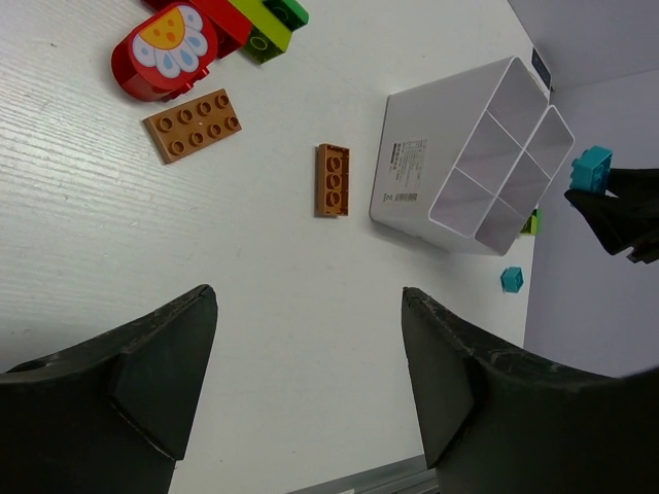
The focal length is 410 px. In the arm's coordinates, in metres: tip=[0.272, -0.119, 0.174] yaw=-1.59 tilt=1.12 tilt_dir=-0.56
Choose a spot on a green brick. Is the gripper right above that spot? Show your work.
Green brick: pixel (299, 15)
Going straight down, the gripper lands at: (134, 275)
Gap right in the image ≈ 0.093 m
Gap up in the image ≈ 0.186 m
Image right, in the arm's axes = (cos(yaw), sin(yaw)) = (cos(-1.59), sin(-1.59)) = (-0.019, -1.000)
Image up, in the arm's axes = (-sin(yaw), cos(yaw)) = (1.000, -0.019)
Move = gap right × image right + gap up × image up = 0.093 × (-0.019, -1.000) + 0.186 × (1.000, -0.019) = (0.184, -0.097) m
Goal = tip + move = (0.272, -0.119) + (0.184, -0.097) = (0.456, -0.216) m
Length of the move = √(0.184² + (-0.097)²) = 0.208 m
Lined up (within 0.02 m)? 0.208 ≥ 0.02, so no
